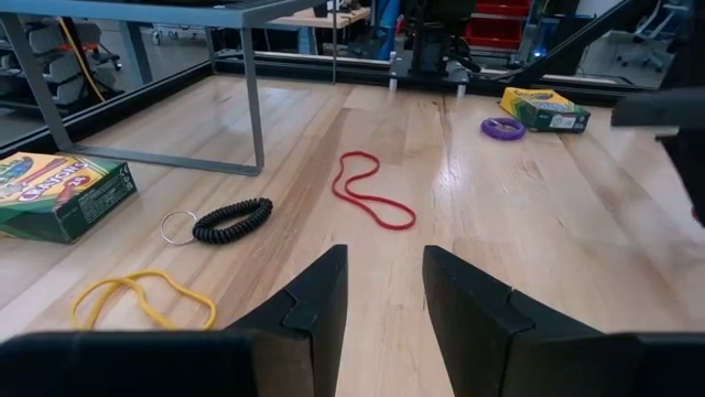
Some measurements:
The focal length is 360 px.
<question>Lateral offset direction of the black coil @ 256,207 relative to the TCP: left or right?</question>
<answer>left</answer>
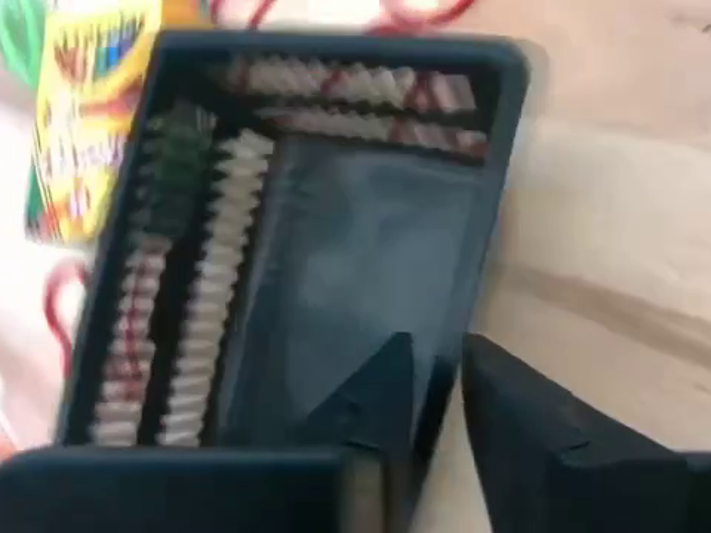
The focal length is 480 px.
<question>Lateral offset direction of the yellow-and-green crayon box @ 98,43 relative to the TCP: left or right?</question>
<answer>left</answer>
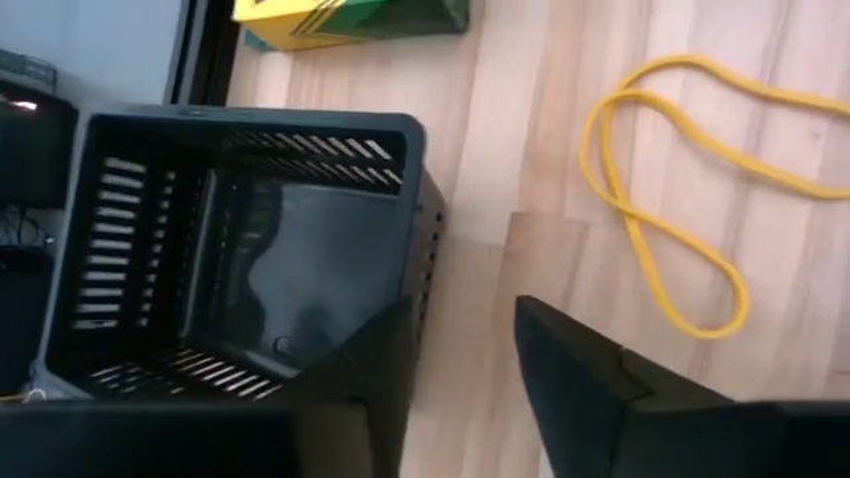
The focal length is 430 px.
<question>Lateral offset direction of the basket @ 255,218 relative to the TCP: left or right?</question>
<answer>left</answer>
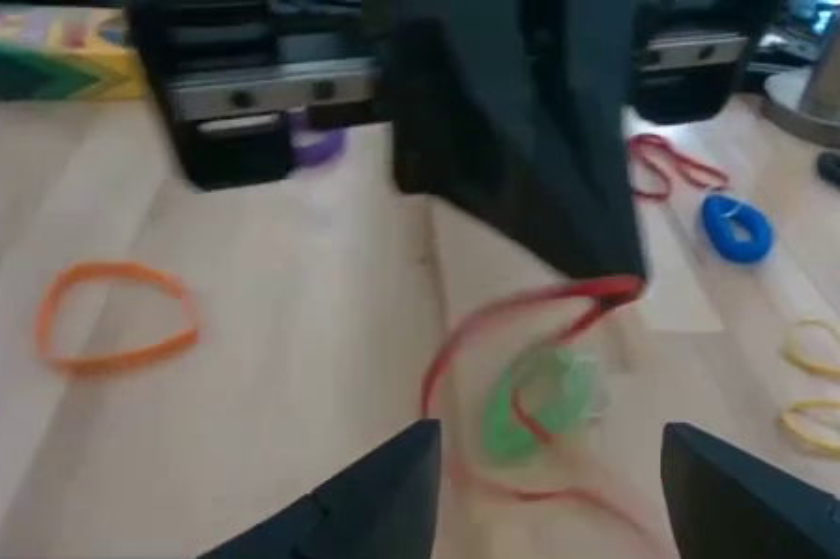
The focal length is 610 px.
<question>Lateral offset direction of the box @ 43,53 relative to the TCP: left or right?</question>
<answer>left</answer>
